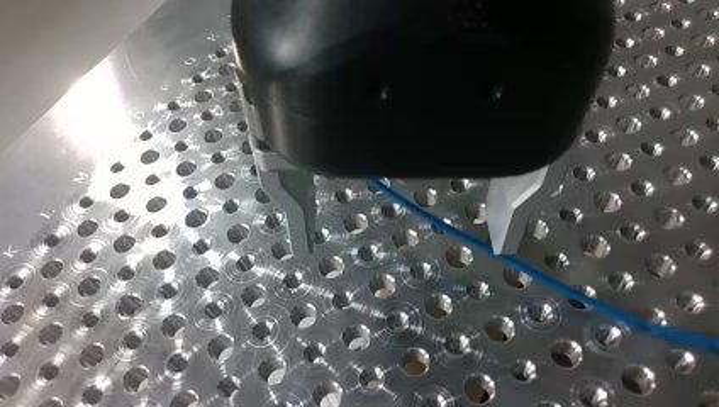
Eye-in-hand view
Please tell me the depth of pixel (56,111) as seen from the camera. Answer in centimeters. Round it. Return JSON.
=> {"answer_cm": 25}
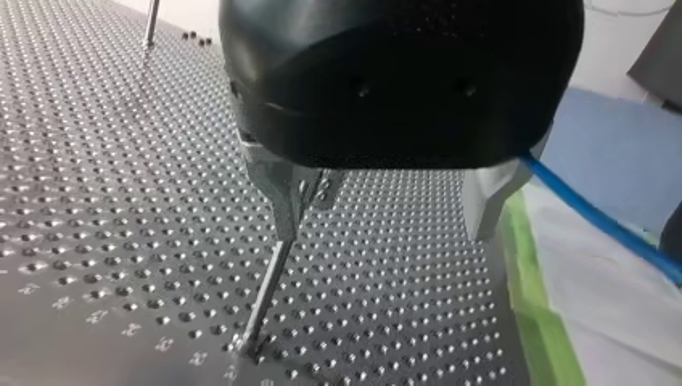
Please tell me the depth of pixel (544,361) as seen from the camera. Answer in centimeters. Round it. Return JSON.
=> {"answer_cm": 38}
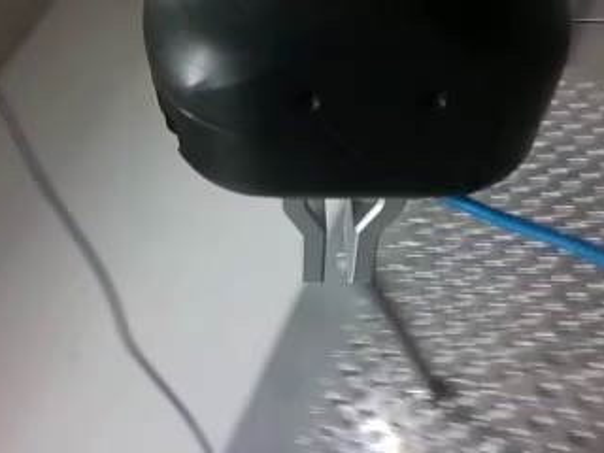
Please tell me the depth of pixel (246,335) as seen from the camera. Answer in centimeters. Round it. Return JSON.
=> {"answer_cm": 41}
